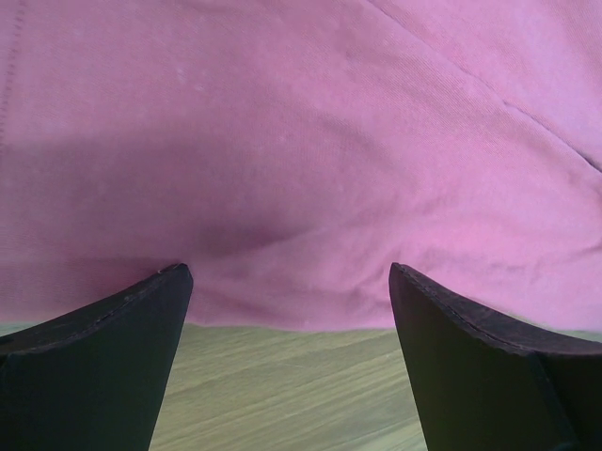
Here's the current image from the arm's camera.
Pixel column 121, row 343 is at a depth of 94 mm.
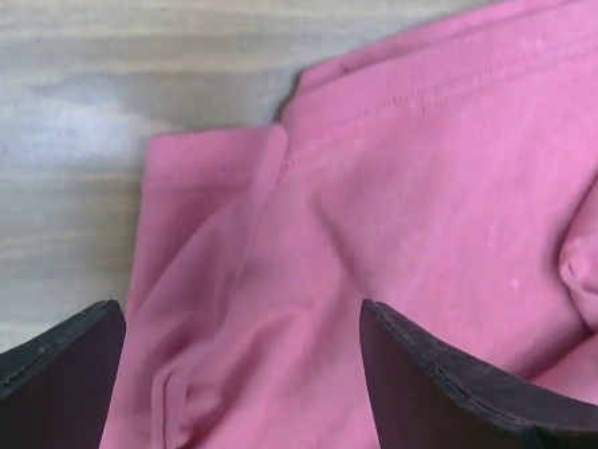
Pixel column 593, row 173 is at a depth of 229 mm.
